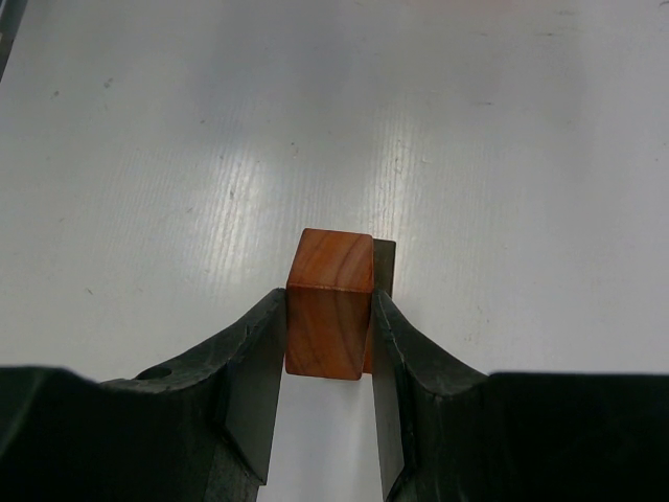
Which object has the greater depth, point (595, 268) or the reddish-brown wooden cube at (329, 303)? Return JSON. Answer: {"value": "point (595, 268)"}
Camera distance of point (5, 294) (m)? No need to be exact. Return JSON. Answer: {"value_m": 0.29}
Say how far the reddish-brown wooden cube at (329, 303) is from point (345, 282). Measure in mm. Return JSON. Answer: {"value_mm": 9}
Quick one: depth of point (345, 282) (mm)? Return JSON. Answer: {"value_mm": 141}
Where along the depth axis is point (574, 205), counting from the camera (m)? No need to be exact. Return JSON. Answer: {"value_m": 0.31}
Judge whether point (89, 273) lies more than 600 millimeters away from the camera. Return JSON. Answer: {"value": false}
